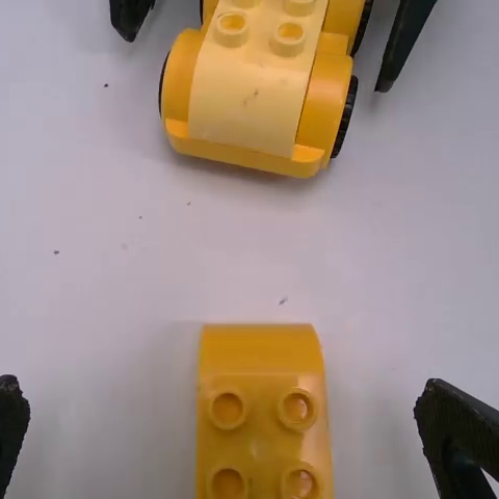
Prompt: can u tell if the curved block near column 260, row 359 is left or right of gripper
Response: Right

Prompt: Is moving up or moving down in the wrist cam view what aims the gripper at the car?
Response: Up

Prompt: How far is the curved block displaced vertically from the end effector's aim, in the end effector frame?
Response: 0.004 metres up

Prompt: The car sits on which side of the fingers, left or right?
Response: Right

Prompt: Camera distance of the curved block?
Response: Approx. 0.102 metres

